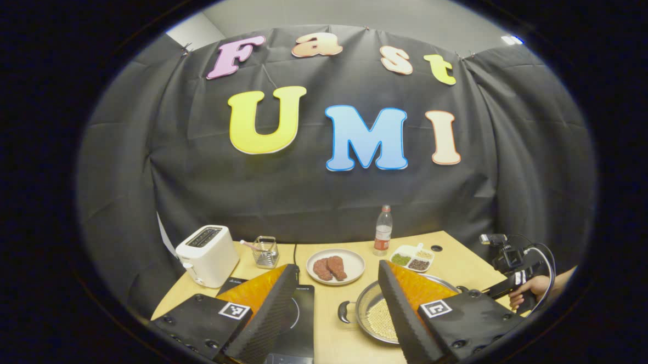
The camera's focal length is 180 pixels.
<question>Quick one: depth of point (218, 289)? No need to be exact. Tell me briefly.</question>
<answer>The distance between the lens and point (218, 289) is 41 cm.</answer>
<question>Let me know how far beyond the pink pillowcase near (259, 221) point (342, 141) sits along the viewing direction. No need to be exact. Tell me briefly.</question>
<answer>I don't see any pink pillowcase in this image.</answer>
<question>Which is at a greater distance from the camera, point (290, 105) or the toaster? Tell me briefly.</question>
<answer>For point (290, 105) versus the toaster, the deeper object is point (290, 105).</answer>
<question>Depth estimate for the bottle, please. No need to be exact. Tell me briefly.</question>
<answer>The depth of the bottle is 61 cm.</answer>
